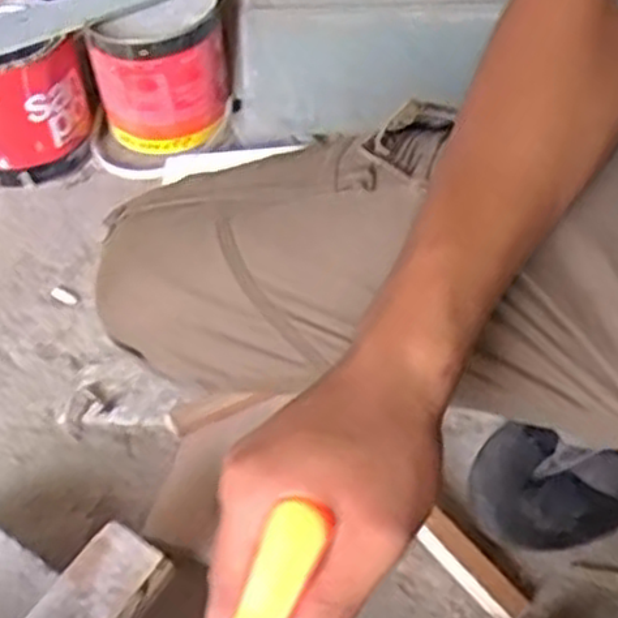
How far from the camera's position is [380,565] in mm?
343

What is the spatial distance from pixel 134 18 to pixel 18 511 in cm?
54.7

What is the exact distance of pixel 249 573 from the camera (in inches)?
13.80

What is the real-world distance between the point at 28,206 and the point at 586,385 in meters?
0.688

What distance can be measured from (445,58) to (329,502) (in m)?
0.787

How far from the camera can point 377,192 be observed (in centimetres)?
52.0

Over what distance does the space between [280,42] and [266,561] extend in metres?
0.777

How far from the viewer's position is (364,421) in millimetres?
351

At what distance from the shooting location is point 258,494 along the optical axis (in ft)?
1.138

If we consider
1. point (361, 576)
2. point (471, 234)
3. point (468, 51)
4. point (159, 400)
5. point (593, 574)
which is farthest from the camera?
point (468, 51)

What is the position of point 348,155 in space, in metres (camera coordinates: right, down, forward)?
(0.024, -0.092, 0.540)

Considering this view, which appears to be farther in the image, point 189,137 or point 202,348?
point 189,137

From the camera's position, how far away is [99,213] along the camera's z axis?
0.980 metres

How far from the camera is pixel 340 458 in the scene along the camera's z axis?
345 mm

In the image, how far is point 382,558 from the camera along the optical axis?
342 mm

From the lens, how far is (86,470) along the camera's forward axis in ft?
2.443

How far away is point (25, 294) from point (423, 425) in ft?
2.133

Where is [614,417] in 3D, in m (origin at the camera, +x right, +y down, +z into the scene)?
(0.163, 0.058, 0.497)

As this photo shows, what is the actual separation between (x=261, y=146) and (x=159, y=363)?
52.1 cm

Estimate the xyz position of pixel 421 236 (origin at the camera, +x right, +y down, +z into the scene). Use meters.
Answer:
(0.049, -0.032, 0.395)

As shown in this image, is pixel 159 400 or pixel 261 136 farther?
pixel 261 136

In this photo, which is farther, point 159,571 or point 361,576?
point 159,571

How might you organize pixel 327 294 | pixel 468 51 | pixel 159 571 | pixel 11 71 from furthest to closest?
1. pixel 468 51
2. pixel 11 71
3. pixel 159 571
4. pixel 327 294
